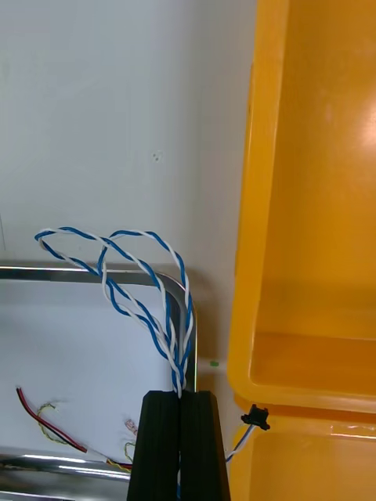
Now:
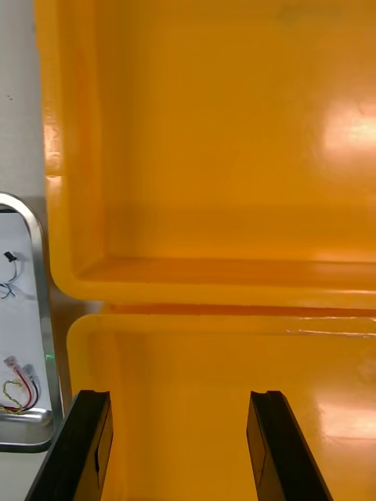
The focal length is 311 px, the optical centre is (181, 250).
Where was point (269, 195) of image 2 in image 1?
out of view
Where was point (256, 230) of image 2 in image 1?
out of view
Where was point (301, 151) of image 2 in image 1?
out of view
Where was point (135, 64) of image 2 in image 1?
[312, 131]
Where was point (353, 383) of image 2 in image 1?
out of view
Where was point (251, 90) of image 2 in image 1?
out of view
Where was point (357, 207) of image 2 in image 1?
out of view
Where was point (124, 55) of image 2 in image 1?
[300, 121]
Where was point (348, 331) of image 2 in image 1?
out of view
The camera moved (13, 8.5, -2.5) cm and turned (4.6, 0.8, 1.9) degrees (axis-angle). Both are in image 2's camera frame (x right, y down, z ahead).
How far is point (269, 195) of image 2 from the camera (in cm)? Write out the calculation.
In image 1: out of view, so can't triangulate
Depth by eye ≈ 27.1 cm
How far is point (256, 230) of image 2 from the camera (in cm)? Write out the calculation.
In image 1: out of view, so can't triangulate
Depth by eye ≈ 27.7 cm
